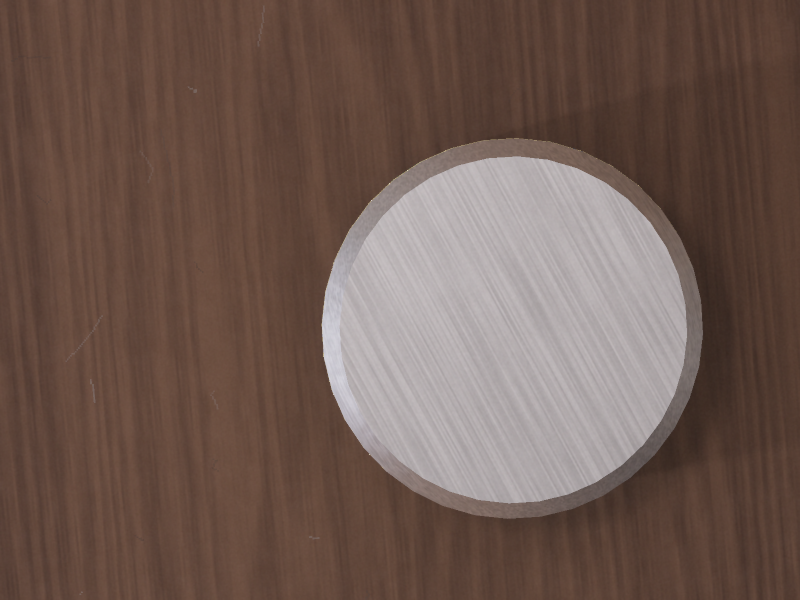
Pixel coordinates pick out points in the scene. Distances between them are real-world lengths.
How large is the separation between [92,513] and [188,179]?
82 mm

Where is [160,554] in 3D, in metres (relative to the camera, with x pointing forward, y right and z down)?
(0.581, -0.057, 0.060)

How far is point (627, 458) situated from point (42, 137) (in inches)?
6.15

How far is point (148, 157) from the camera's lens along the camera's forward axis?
57.7cm

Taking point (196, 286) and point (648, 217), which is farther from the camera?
point (196, 286)

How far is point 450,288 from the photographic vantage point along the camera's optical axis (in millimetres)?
543

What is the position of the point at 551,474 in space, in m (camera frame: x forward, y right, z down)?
(0.545, 0.034, 0.039)

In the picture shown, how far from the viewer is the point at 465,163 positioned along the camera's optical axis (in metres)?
0.542

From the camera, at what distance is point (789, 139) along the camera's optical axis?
22.71 inches

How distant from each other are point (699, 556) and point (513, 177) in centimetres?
10.7

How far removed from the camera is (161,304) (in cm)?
57.8

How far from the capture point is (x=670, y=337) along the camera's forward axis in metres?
0.544

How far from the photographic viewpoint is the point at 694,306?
21.49 inches

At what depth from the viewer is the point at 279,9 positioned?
0.575 m

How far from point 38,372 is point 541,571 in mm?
128
